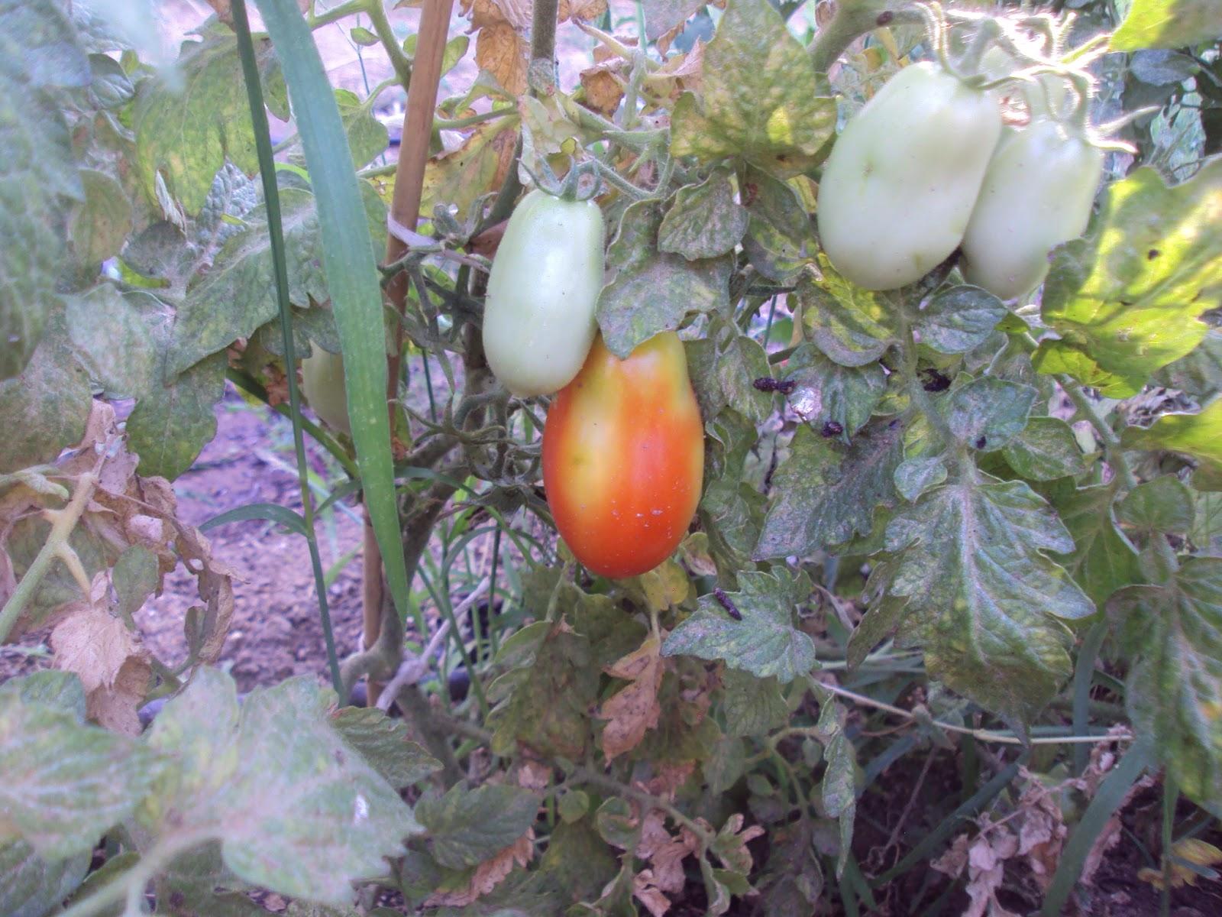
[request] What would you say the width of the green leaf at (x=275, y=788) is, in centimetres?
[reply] 4.7
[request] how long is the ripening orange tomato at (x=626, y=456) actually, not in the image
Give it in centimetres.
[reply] 7.2
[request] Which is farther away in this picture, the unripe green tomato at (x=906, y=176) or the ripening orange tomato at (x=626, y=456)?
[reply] ripening orange tomato
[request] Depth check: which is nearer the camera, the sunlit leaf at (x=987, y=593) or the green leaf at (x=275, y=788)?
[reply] green leaf
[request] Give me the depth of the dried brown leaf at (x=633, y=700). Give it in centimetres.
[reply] 49.2
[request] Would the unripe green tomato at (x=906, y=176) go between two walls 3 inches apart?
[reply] Yes.
